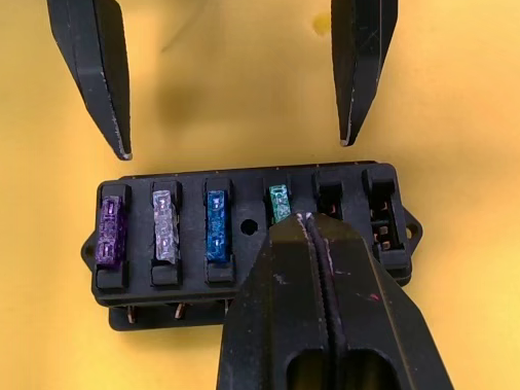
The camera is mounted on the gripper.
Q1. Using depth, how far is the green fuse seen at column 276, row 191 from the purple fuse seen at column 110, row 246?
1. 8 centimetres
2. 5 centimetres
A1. 2

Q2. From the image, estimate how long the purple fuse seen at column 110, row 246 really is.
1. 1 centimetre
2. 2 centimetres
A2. 2

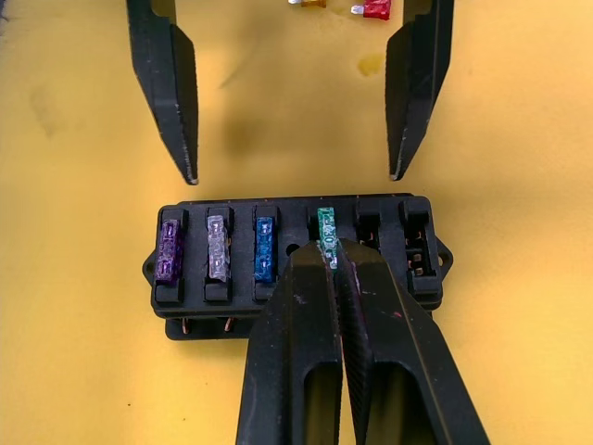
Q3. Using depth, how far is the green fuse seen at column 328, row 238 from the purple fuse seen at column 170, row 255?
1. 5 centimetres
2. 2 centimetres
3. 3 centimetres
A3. 1

